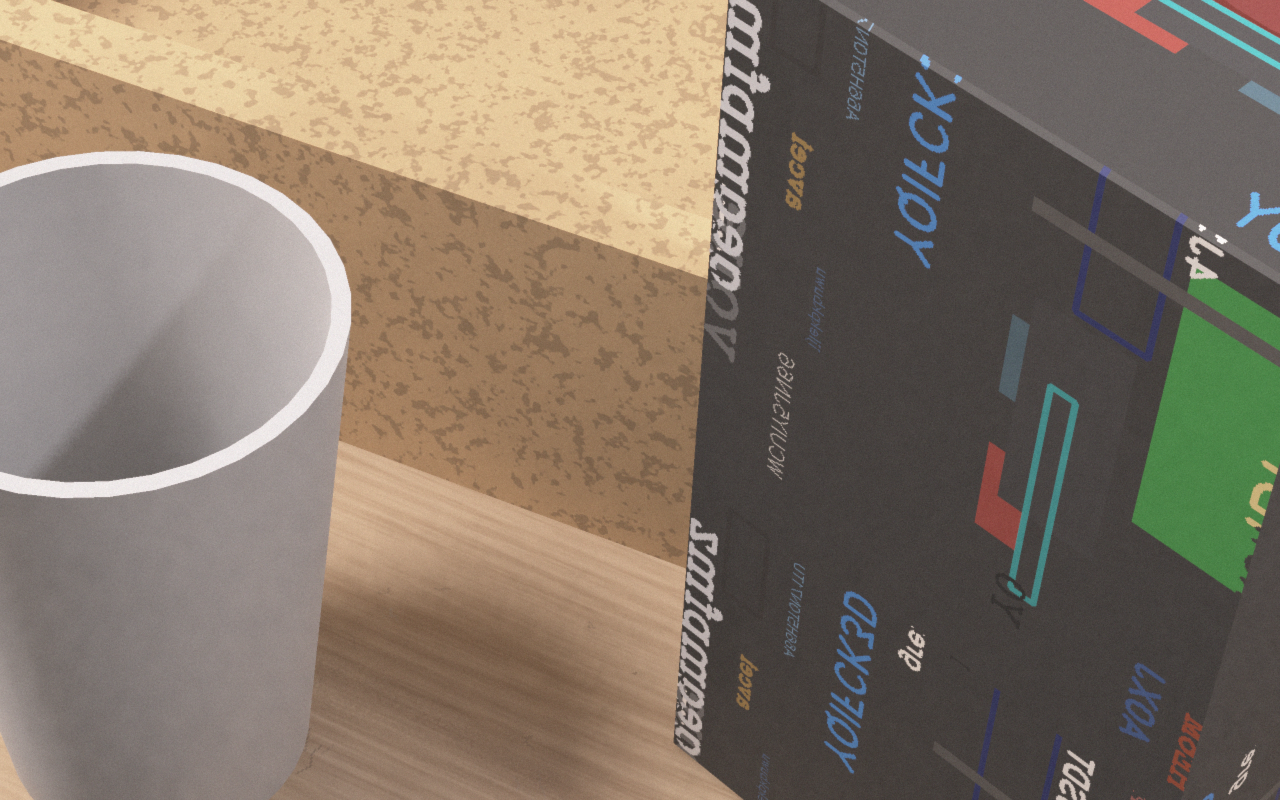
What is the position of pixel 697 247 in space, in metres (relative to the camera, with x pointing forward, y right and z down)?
(0.482, 0.010, -0.026)

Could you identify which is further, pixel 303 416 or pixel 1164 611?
pixel 303 416

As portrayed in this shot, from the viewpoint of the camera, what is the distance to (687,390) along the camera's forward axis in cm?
49.8

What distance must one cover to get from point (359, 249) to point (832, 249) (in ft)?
0.46

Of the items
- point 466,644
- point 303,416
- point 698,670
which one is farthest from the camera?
point 466,644

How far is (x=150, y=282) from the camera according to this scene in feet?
1.53

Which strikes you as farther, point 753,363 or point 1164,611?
point 753,363

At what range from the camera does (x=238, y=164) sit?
509 mm

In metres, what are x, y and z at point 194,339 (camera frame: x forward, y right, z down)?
(0.474, -0.075, -0.010)

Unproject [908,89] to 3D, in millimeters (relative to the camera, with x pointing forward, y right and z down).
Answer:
(365, 35, -40)

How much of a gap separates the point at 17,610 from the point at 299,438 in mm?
52

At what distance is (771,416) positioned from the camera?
1.398 feet

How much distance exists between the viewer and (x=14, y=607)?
42.9 cm

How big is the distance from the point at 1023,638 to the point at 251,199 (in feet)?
0.46

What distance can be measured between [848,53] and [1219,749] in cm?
11.4

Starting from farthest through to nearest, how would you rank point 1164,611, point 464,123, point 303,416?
point 464,123
point 303,416
point 1164,611

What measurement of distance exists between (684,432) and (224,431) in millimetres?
82

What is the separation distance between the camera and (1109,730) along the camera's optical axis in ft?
1.33

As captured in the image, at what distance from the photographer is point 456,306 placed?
20.04 inches

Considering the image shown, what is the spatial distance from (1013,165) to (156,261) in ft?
0.55

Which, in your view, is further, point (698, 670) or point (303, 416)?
point (698, 670)

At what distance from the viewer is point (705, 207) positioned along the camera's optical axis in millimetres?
597

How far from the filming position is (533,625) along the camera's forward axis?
520 mm
